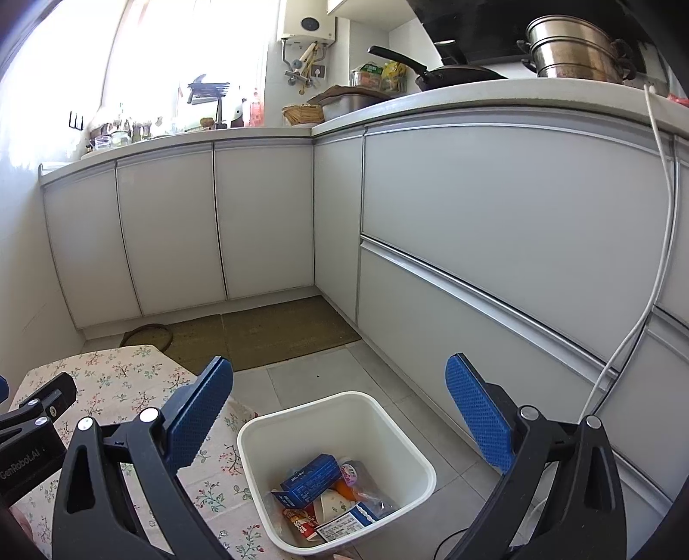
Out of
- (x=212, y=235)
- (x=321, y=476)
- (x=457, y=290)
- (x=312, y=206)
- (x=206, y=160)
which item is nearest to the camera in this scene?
(x=321, y=476)

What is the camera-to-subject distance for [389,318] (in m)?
0.72

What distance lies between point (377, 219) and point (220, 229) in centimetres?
61.8

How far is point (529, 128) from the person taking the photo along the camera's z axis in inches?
10.54

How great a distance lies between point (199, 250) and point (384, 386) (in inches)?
32.79

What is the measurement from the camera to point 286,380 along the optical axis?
78.3 centimetres

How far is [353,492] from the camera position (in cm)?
36.3

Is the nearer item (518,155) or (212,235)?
(518,155)

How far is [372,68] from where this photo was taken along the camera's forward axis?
1.02m

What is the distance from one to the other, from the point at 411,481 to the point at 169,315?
1.10 metres

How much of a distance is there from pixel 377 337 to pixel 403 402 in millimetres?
215

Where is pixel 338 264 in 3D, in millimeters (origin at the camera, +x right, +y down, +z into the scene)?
(-3, -73, 962)

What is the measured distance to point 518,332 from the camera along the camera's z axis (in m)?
0.36

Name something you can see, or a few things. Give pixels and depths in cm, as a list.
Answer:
- bin (414, 448): 30.7 cm

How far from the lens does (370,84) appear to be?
42.48 inches

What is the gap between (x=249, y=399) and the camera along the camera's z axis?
69.7 centimetres

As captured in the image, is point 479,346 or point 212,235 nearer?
point 479,346

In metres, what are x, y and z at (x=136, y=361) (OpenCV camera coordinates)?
(-0.430, 0.163, 0.425)
